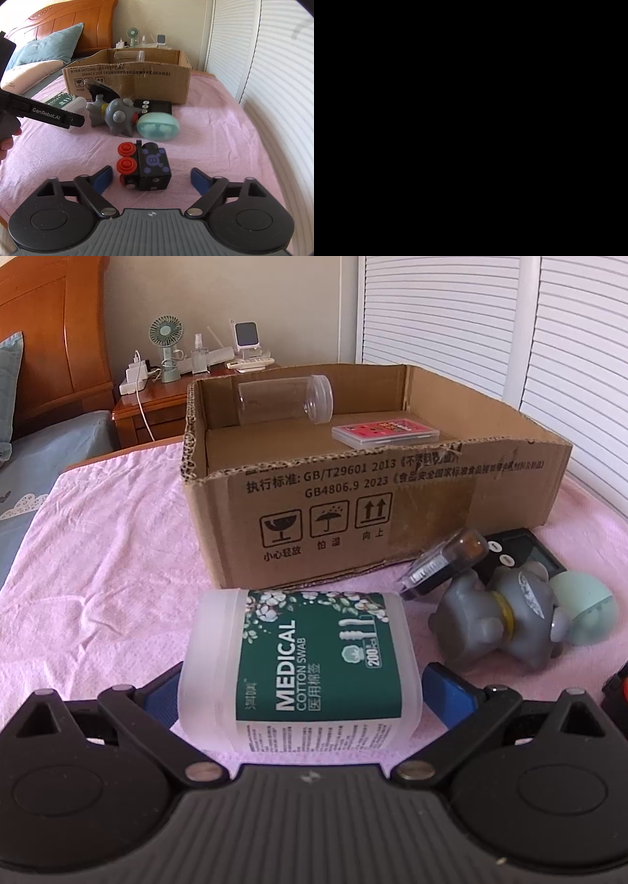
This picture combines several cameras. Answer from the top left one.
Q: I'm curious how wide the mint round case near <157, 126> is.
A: approx. 5.9 cm
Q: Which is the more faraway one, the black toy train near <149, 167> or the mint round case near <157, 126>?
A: the mint round case
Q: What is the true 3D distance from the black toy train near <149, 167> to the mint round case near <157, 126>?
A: approx. 7.5 cm
